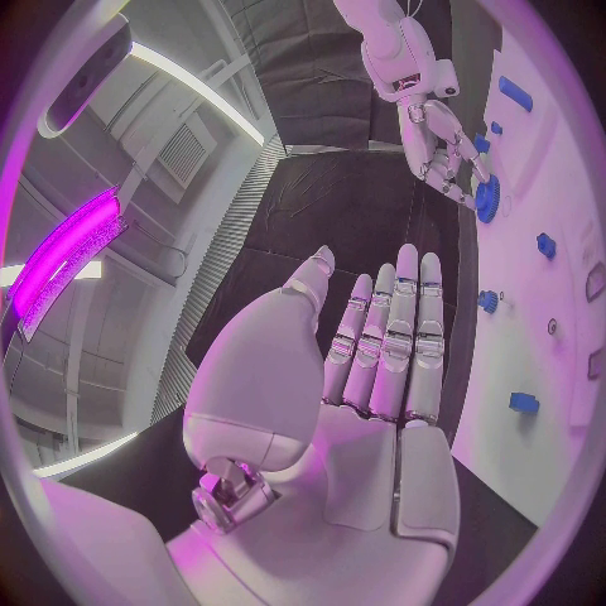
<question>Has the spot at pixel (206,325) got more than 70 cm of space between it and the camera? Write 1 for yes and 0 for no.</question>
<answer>1</answer>
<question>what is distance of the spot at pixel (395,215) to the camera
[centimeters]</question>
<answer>75.4</answer>
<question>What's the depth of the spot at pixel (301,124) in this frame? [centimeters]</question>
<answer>106.7</answer>
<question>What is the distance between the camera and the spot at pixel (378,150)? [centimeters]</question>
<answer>93.6</answer>
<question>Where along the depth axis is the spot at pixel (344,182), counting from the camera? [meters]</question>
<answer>0.963</answer>
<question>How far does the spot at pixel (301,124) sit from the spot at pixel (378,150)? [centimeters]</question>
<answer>61.8</answer>
